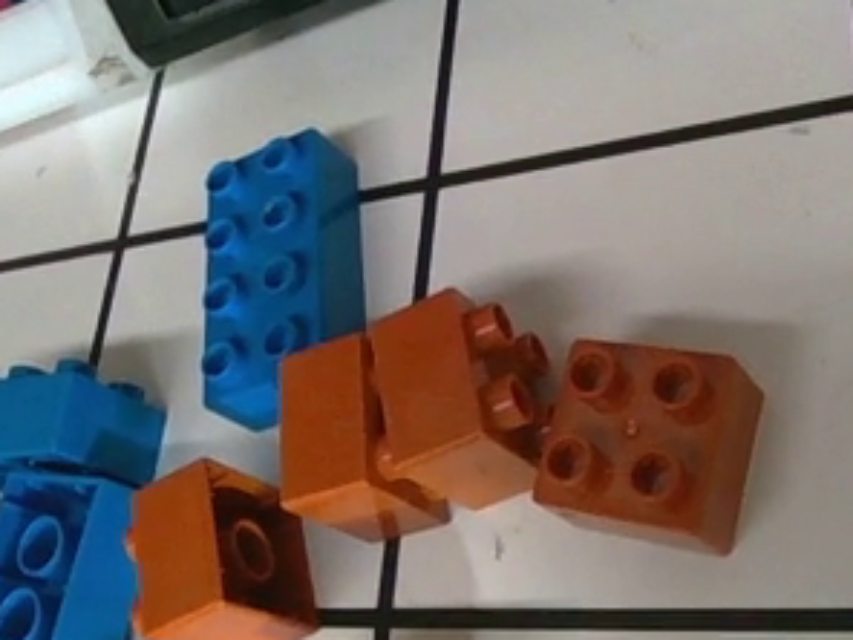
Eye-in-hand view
> Does a tool sliding straight from the orange brick at (646, 459) to the blue brick at (280, 292) move toward the image's right edge?
No.
> Moving from the blue brick at (280, 292) to the orange brick at (646, 459), does the horizontal pixel coordinate increase?
Yes.
